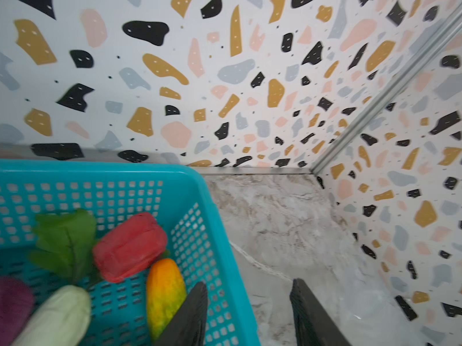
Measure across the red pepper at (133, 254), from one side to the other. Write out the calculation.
True size ≈ 5.6 cm
Opposite edges: (115, 228), (143, 269)
Size in pixels = √((143 − 115)² + (269 − 228)²) = 50 px
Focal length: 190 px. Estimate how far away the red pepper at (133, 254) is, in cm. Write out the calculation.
Depth = focal length × true size / size in pixels = 190 × 5.6 / 50 = 21.3 cm
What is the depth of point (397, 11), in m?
0.360
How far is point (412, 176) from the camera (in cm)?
50.5
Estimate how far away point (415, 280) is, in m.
0.506
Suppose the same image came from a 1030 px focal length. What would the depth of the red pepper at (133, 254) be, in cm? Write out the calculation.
Depth = focal length × true size / size in pixels = 1030 × 5.6 / 50 = 115.4 cm
